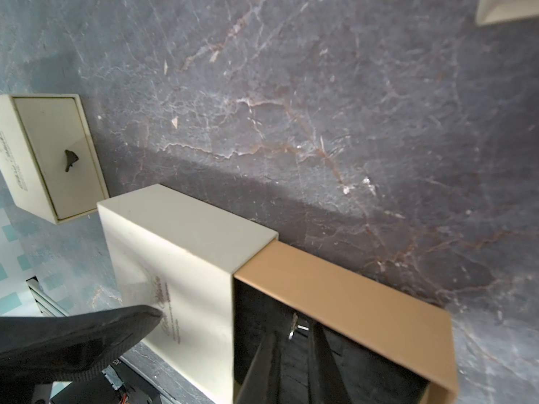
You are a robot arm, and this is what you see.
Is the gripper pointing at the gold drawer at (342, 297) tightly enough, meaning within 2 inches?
Yes.
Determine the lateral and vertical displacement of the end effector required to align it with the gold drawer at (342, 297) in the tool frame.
1.9 centimeters right, 2.0 centimeters up.
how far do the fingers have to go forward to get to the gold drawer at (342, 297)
0.5 centimeters.
